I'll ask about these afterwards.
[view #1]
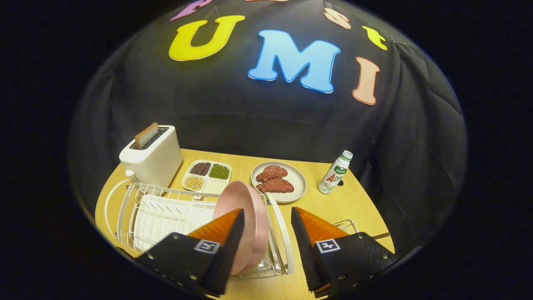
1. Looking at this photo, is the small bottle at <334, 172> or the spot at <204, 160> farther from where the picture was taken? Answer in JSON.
{"answer": "spot at <204, 160>"}
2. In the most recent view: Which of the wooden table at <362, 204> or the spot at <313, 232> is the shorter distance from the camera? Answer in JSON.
{"answer": "spot at <313, 232>"}
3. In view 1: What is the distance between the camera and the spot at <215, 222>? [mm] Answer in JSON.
{"answer_mm": 105}
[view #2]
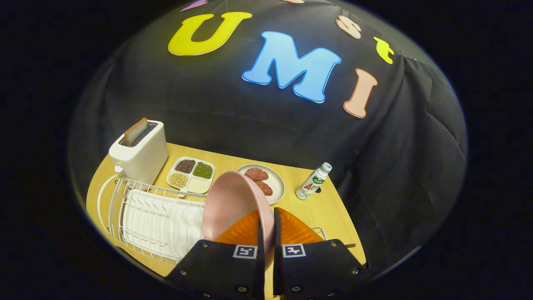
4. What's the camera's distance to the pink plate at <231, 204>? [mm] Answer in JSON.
{"answer_mm": 213}
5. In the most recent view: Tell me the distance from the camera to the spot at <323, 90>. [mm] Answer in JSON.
{"answer_mm": 493}
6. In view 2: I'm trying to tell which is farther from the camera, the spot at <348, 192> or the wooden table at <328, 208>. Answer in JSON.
{"answer": "spot at <348, 192>"}
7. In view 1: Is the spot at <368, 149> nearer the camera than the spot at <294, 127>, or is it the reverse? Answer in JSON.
{"answer": "spot at <294, 127>"}
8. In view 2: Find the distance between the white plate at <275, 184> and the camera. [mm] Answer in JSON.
{"answer_mm": 554}
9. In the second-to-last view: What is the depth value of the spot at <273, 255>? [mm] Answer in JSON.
{"answer_mm": 232}
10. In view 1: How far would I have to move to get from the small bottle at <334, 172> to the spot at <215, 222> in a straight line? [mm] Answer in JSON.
{"answer_mm": 427}
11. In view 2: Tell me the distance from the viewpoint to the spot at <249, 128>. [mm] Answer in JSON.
{"answer_mm": 574}
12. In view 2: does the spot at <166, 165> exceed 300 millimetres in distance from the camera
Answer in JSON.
{"answer": true}
